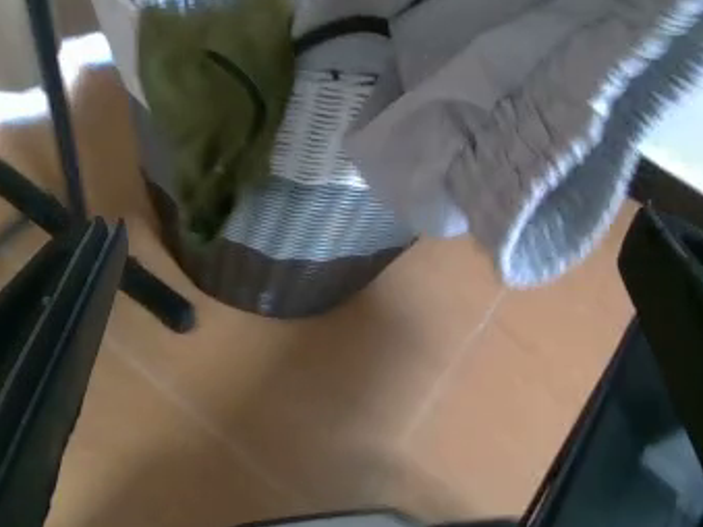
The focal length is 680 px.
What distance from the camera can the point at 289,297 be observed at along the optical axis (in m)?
0.877

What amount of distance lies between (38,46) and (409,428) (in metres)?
0.640

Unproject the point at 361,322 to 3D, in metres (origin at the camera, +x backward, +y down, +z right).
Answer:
(-0.984, 0.084, 0.012)

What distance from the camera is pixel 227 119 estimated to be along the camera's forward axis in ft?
1.805

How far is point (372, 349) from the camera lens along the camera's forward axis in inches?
38.03

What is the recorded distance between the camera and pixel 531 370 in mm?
1020

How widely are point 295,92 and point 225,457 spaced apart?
1.598 feet

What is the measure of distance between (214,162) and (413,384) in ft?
1.638

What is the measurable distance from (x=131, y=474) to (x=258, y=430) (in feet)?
0.531

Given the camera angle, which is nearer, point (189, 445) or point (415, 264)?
point (189, 445)

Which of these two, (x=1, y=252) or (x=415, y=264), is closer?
(x=1, y=252)

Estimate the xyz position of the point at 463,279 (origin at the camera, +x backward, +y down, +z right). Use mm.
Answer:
(-1074, 23, 172)

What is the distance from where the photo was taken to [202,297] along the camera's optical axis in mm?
932

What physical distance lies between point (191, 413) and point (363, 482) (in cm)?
23.6

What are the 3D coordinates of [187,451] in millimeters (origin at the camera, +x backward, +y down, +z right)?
(-830, 232, -205)

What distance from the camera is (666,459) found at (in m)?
0.417

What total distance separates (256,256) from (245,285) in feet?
0.288

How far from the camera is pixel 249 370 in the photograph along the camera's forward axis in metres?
0.901

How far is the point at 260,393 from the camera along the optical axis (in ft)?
2.917

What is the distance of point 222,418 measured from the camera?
86.1 cm
